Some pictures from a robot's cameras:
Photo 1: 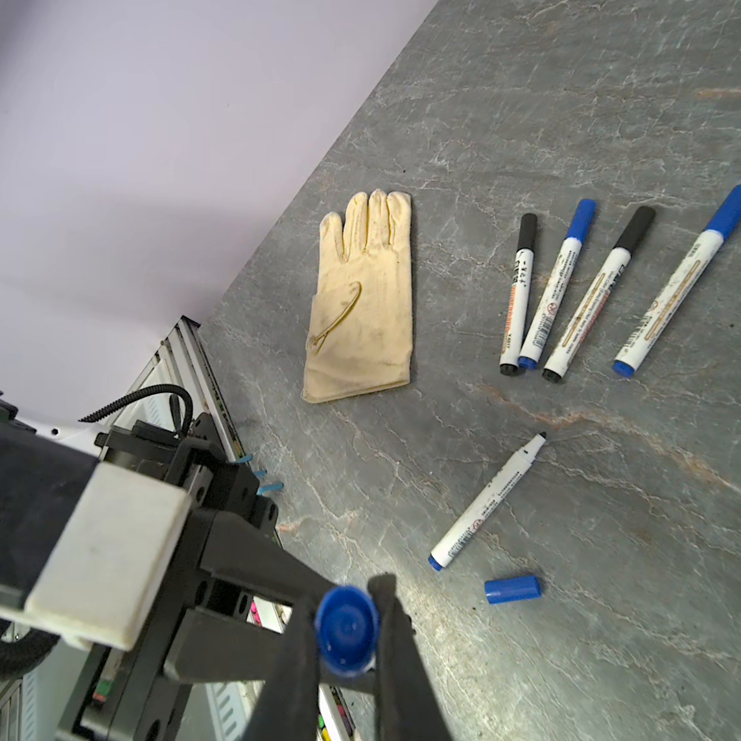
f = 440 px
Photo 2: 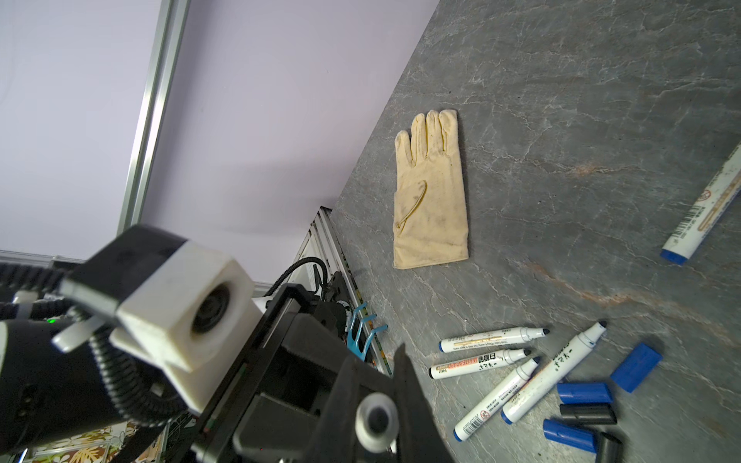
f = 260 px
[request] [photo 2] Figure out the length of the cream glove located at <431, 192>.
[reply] 9.3 inches
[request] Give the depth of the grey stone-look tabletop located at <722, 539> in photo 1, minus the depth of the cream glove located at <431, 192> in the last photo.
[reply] -5.9 inches
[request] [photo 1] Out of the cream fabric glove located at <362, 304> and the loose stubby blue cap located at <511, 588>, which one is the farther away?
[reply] The cream fabric glove
